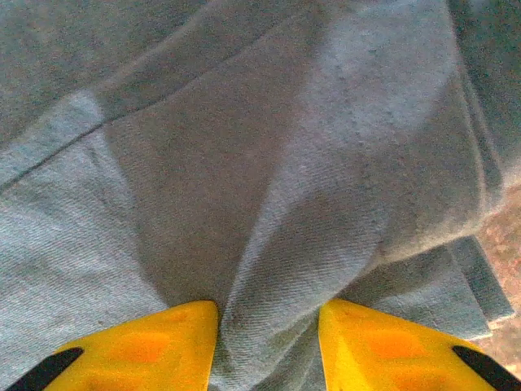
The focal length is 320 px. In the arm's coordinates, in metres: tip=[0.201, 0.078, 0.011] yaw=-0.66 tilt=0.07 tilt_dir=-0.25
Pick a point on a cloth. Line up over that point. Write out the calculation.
Cloth: pixel (290, 156)
Spot straight below the gripper: (265, 312)
Gap right in the image ≈ 0.006 m
Gap up in the image ≈ 0.046 m
Image right, in the arm's axes = (cos(yaw), sin(yaw)) = (cos(-0.66), sin(-0.66)) = (0.790, -0.613)
Image up, in the arm's axes = (-sin(yaw), cos(yaw)) = (0.613, 0.790)
Move = gap right · image right + gap up · image up = 0.006 · (0.790, -0.613) + 0.046 · (0.613, 0.790) = (0.033, 0.033) m
New position = tip + move = (0.201, 0.078) + (0.033, 0.033) = (0.234, 0.111) m
Length of the move = √(0.033² + 0.033²) = 0.047 m
Already lined up (within 0.02 m)? 0.047 ≥ 0.02, so no
